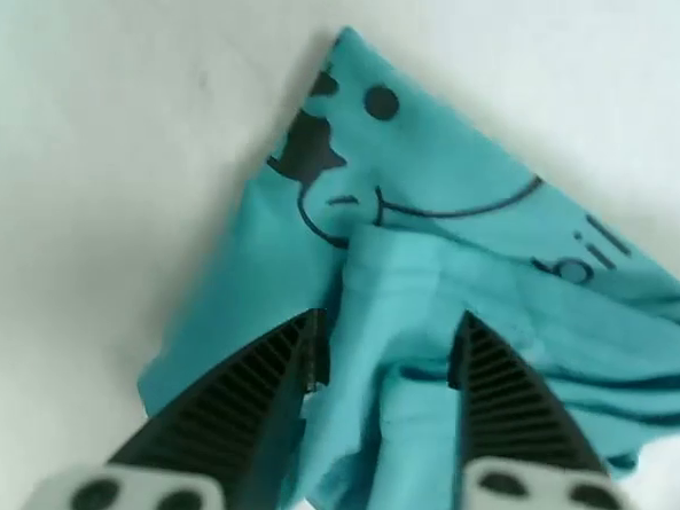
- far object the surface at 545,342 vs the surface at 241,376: The surface at 545,342.
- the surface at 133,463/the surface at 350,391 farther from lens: The surface at 350,391.
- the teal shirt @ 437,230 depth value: 17.0 cm.
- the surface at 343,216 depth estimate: 17.0 cm.
